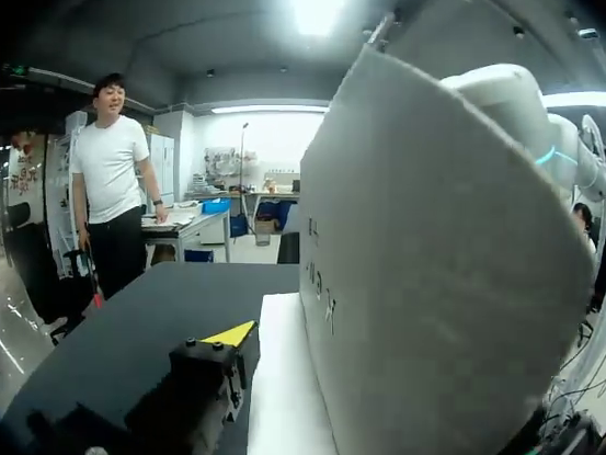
Is it the point at (x=122, y=226) or the point at (x=235, y=124) that's farther from the camera?
=> the point at (x=235, y=124)
Tell me how far into the scene the point at (x=218, y=101) sits, measured from the camera. Measure in cm. No need to be exact. Don't use digits.
=> three hundred eighty-four centimetres
Give the depth of the point at (x=269, y=90) relative to the camera. Measure in cm. No need to be exact. Don't use digits.
=> three hundred eighty-seven centimetres
Checking: how far is the point at (x=282, y=203) from my camera right now? Measure in cm. No need to be exact. Don't use digits.
=> four hundred twenty-one centimetres
